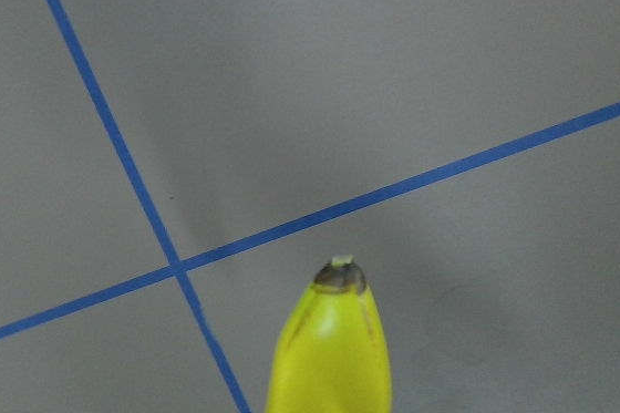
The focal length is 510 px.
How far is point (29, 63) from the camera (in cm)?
39.9
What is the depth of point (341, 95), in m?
0.38
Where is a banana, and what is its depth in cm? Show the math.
Location: (330, 378)
Edge pixels: (276, 347), (385, 347)
Size in pixels = 385 - 276 = 109 px
Real size ~ 3.3 cm
Distance = focal length * real size / size in pixels = 510 * 3.3 / 109 = 15.4 cm
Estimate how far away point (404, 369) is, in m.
0.43
